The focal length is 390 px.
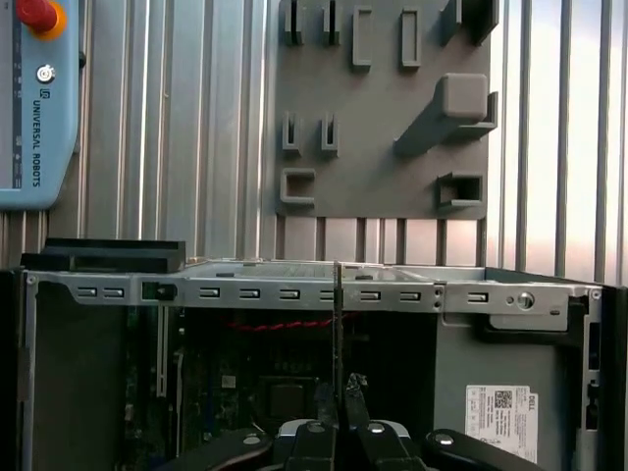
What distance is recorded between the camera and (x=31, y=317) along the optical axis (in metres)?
0.220

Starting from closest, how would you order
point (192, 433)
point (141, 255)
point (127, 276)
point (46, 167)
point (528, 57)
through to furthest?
1. point (127, 276)
2. point (141, 255)
3. point (192, 433)
4. point (46, 167)
5. point (528, 57)

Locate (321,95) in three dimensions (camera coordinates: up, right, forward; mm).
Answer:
(141, 8, 376)

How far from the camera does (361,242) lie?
1.254 ft

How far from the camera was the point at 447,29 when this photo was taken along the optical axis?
0.361 metres

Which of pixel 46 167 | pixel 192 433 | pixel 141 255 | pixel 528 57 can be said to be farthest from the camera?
pixel 528 57

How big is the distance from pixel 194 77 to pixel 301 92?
108 millimetres

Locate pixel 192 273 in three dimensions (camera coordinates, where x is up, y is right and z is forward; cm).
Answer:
(-2.0, -7.5, 24.2)

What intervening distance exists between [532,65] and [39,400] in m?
0.494

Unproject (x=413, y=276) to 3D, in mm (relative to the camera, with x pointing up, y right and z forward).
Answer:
(-24, 67, 260)

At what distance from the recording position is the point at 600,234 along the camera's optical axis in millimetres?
379

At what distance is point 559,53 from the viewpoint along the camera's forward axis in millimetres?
381

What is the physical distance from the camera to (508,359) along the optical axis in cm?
22.6

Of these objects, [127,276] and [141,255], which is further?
[141,255]

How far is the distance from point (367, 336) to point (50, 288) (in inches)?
10.17

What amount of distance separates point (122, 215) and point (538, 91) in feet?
1.412

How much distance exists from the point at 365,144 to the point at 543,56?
0.199 meters

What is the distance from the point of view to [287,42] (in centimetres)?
37.4

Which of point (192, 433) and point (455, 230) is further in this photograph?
point (455, 230)

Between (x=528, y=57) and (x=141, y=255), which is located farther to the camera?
(x=528, y=57)

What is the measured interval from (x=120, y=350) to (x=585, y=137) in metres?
0.496

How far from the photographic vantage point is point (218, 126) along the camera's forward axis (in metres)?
0.383

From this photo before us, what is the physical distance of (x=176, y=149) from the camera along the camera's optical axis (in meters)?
0.384
